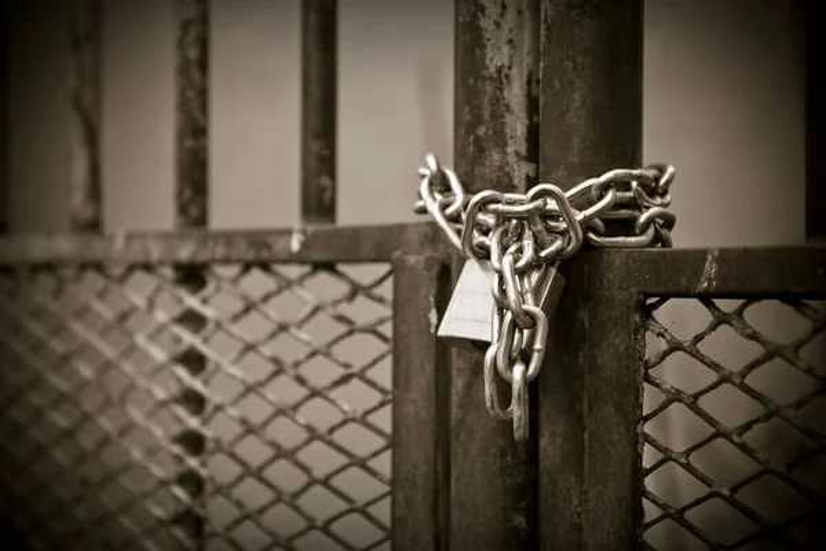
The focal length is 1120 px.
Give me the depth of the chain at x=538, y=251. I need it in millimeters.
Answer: 623 mm
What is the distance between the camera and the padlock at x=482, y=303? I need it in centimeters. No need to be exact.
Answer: 63 cm
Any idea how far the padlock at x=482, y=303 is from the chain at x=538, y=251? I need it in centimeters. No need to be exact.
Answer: 4 cm
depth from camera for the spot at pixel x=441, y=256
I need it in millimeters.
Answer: 712 mm
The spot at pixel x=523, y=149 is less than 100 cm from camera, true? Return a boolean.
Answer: true
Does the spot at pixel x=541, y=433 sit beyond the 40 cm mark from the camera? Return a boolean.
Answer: true
